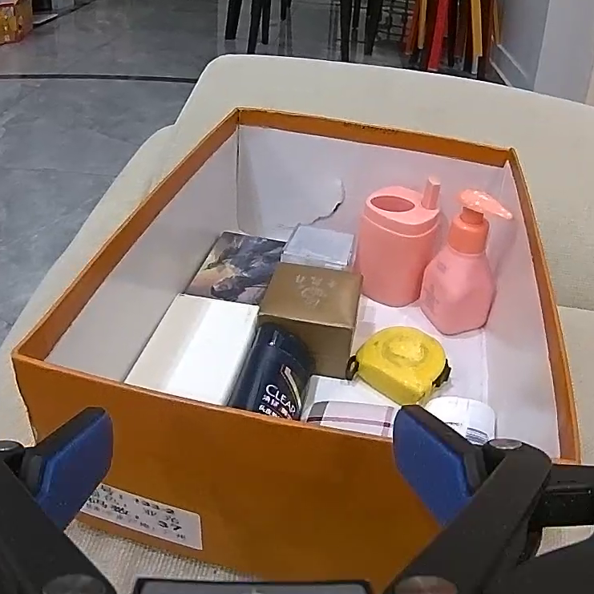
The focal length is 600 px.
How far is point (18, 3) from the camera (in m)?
2.664
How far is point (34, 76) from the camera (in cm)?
221.0
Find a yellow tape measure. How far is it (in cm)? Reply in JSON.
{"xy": [402, 354], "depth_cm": 34.1}
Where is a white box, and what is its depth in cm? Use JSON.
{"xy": [194, 349], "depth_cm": 33.8}
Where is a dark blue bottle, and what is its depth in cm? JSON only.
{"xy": [274, 381], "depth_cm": 31.2}
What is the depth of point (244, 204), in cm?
47.4
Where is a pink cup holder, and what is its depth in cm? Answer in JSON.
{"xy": [398, 244], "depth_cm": 38.8}
